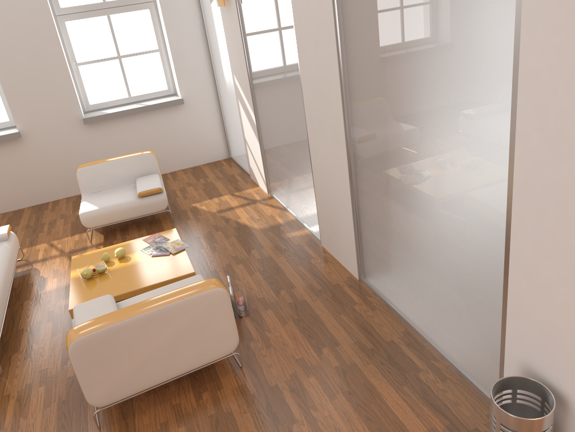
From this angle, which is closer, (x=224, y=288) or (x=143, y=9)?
(x=224, y=288)

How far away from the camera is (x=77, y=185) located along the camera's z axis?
682 centimetres

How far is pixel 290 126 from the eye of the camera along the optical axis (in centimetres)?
454

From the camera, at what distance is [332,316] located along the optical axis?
3546 millimetres

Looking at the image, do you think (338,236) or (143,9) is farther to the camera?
(143,9)

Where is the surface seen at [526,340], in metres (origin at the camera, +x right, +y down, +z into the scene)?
(1.07, 0.55, 2.23)

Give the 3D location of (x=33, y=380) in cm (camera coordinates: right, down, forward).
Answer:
(-172, 111, 336)

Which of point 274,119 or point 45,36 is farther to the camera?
point 45,36

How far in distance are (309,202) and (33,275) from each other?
2.74 metres

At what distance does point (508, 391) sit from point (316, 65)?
2402 millimetres

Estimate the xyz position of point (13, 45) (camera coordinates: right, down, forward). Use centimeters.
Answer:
(-330, -206, 601)

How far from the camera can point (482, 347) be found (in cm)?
261

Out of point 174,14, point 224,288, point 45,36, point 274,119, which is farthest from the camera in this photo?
point 174,14

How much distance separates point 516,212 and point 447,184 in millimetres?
482

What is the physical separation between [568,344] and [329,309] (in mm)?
1830

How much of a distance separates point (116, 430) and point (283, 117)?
2.95m

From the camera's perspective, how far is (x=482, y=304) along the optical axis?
2501 mm

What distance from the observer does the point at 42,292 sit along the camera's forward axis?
4470 millimetres

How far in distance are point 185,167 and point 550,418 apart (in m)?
6.03

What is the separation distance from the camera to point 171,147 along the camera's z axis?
7098 mm

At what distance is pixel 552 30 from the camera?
5.52 feet

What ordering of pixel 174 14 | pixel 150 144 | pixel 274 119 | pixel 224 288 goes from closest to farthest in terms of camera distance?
pixel 224 288 < pixel 274 119 < pixel 174 14 < pixel 150 144

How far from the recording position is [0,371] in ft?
11.3
